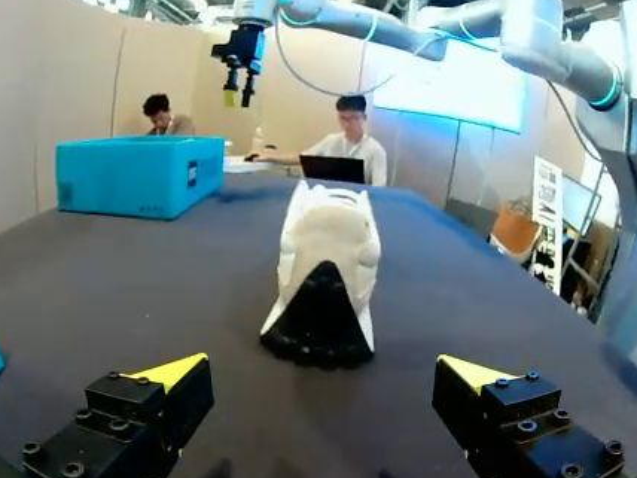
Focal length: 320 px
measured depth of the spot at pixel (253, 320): 28.1 cm
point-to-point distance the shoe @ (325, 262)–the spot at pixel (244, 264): 21.0 cm
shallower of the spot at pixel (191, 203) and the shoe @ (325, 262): the shoe @ (325, 262)
